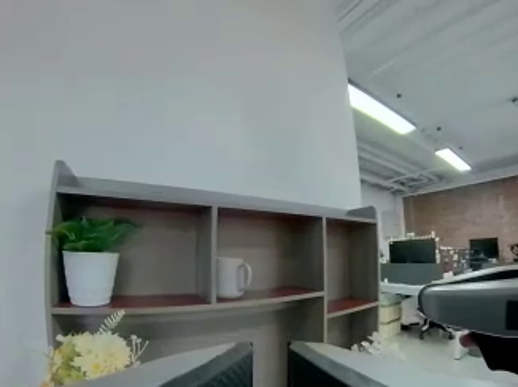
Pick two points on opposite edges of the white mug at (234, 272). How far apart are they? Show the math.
Physical span ≈ 8.8 cm
Edges: (234, 257), (234, 297)
Apparent span = 297 - 257 = 40 px
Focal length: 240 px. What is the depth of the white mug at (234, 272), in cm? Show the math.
Depth = focal length · physical span / apparent span = 240 · 8.8 / 40 = 52.8 cm
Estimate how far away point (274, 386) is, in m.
0.65
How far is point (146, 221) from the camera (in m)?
0.53
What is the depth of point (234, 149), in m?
0.66
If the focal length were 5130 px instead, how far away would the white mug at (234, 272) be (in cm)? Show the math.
Depth = focal length · physical span / apparent span = 5130 · 8.8 / 40 = 1128.6 cm
